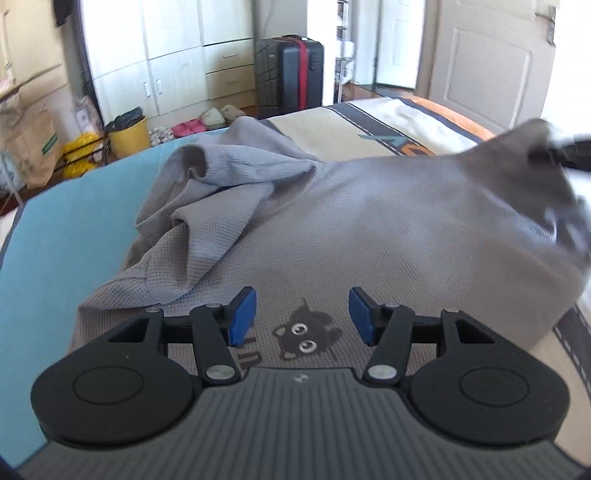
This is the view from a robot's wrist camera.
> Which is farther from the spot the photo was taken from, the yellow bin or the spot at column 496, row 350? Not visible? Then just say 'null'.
The yellow bin.
